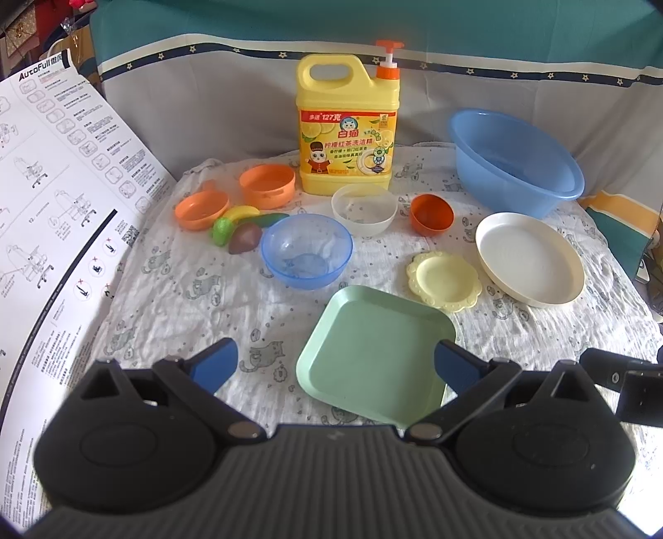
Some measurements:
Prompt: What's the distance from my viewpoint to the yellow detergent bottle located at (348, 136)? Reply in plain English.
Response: Close to 0.421 metres.

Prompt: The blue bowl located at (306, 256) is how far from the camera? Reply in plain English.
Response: That's 0.399 metres.

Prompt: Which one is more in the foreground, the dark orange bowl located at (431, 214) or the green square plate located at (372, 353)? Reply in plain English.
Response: The green square plate is nearer.

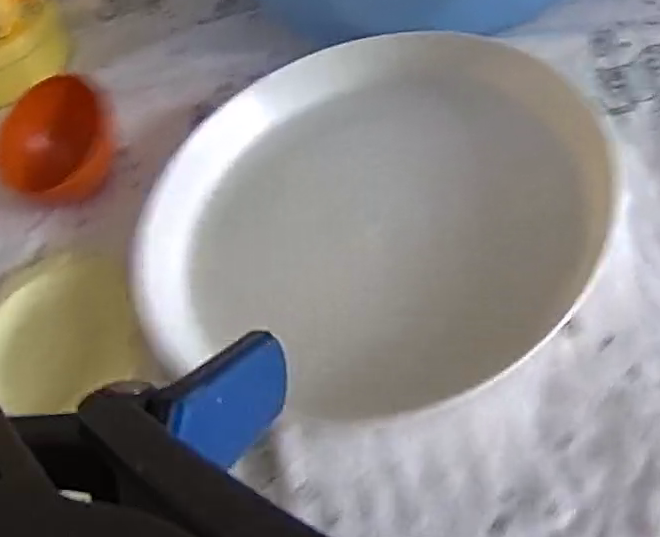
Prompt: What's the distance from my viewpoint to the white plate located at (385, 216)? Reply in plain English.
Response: Close to 0.292 metres.

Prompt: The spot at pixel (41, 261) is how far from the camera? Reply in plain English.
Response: That's 0.330 metres.

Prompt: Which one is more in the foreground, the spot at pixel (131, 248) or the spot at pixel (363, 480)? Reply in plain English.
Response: The spot at pixel (363, 480) is nearer.

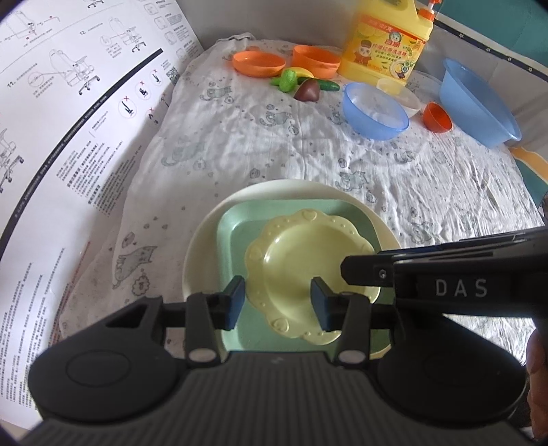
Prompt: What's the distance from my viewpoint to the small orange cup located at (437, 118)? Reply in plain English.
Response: Close to 0.404 metres.

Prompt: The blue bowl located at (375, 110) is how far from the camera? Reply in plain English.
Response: That's 0.371 metres.

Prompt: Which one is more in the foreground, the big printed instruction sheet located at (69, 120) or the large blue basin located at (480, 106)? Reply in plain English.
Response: The big printed instruction sheet is nearer.

